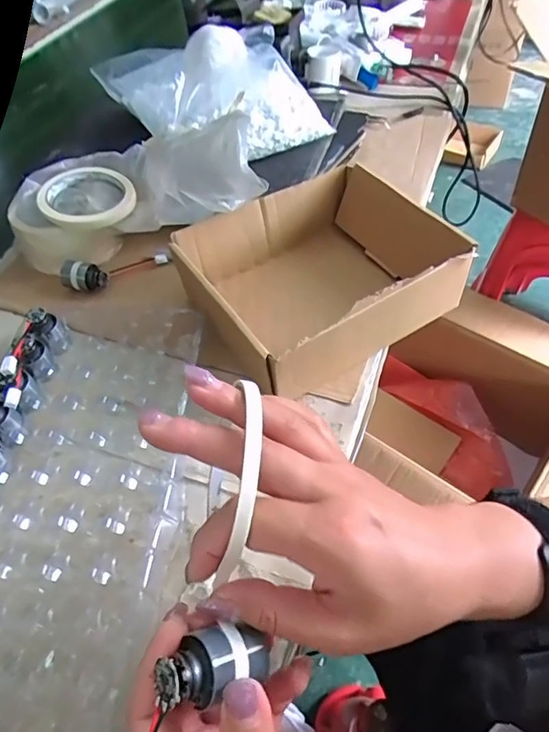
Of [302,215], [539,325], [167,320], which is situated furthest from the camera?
[539,325]

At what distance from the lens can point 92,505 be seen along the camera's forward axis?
37.1 cm

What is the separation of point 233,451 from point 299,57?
71.9 centimetres

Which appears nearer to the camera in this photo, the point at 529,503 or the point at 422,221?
the point at 529,503

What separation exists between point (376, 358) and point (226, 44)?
0.383 metres

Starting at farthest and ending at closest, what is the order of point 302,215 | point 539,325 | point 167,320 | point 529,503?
1. point 539,325
2. point 302,215
3. point 167,320
4. point 529,503

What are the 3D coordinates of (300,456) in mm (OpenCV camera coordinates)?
(11, 40, 216)

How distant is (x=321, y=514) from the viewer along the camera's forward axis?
0.200 metres

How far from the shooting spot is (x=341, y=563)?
0.194 m

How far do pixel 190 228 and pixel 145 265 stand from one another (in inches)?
3.58

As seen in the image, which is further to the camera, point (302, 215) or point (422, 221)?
point (302, 215)

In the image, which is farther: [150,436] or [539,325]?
[539,325]

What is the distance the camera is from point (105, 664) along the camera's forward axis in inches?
11.97

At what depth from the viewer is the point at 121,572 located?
0.338 meters

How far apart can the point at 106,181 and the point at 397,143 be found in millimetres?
384

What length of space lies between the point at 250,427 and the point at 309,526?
0.046 meters

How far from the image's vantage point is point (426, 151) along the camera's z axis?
0.654 metres

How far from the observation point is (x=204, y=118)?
57.7 centimetres

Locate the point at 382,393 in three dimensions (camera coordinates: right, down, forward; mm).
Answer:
(243, 63, 1121)

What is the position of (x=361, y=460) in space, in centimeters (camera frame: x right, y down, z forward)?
(15.4, 16.6, 87.4)

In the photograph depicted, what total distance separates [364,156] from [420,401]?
609 mm

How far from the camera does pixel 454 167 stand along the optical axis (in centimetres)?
179.7

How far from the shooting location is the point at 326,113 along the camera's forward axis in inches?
23.82
